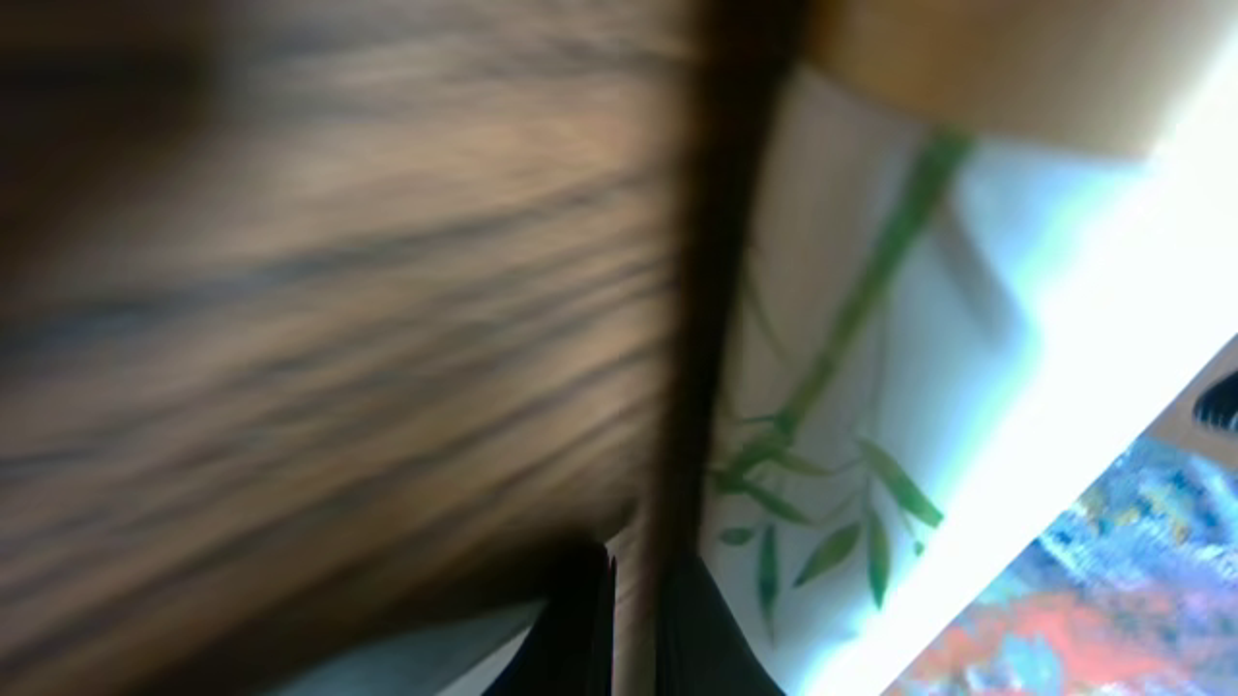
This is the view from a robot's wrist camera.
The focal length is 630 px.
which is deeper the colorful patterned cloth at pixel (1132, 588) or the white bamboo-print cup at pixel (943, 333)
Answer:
colorful patterned cloth
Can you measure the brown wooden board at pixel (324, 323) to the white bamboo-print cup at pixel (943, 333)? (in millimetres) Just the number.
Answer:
55
